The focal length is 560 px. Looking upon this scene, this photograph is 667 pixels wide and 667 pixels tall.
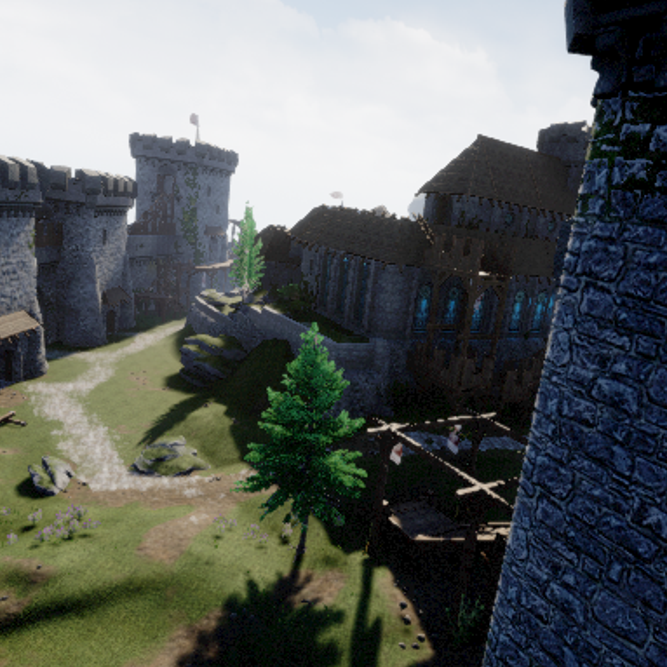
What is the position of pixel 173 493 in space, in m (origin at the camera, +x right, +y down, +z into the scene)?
(-8.94, 9.30, 33.25)

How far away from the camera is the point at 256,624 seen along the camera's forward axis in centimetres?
2217

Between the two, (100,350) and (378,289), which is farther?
(100,350)

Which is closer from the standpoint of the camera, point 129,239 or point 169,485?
point 169,485

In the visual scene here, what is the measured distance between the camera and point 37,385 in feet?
161

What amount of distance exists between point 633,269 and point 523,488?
4.27 m

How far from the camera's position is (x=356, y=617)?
2211 cm

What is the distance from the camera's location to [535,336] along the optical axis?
51.3 m

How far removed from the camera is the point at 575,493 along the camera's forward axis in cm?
836

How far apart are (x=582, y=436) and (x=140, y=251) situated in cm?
7486

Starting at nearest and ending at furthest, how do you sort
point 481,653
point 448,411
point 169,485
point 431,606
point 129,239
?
point 481,653
point 431,606
point 169,485
point 448,411
point 129,239

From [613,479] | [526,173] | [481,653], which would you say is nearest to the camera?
[613,479]

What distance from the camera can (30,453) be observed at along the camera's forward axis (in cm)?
3679

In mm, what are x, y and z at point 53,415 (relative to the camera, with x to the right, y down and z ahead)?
(-19785, 6062, 43352)

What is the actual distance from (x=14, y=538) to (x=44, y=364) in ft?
91.0

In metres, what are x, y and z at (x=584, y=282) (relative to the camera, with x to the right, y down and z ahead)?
(3.94, -0.79, 8.28)

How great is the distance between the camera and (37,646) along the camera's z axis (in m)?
21.5

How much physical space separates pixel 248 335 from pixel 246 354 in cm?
186

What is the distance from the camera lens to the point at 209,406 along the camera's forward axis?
45837 millimetres

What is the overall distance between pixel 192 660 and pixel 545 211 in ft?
154

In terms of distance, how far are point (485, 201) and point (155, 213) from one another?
5079cm

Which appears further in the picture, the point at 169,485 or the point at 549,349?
the point at 169,485

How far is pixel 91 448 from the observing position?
126 feet
